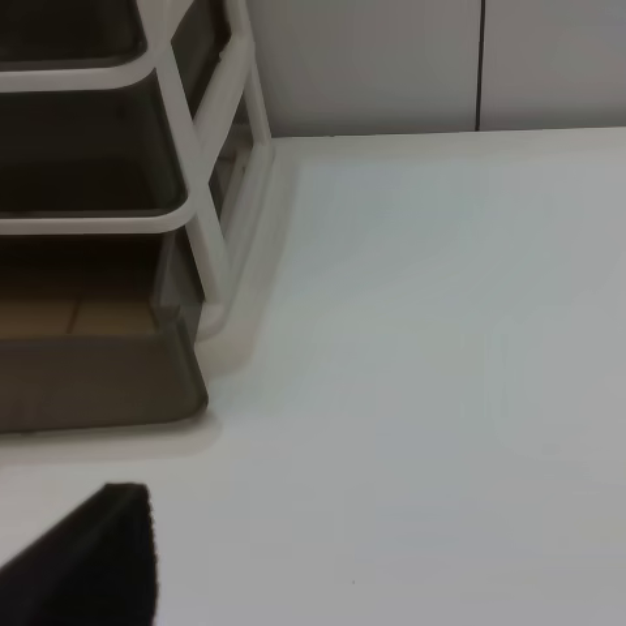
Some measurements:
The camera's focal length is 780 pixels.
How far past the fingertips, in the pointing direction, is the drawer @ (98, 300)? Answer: about 13 inches
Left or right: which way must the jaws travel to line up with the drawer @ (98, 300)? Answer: left
